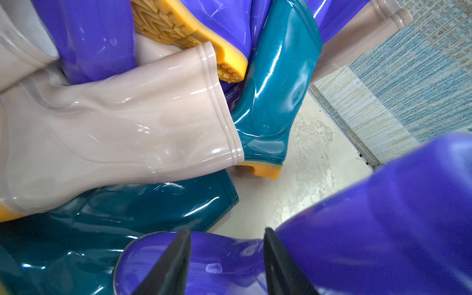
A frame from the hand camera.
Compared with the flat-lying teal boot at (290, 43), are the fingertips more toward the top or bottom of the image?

Bottom

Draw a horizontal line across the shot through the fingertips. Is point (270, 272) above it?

No

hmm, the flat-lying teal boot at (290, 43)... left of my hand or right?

Right

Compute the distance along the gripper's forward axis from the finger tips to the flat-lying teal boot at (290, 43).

Approximately 10.0 inches

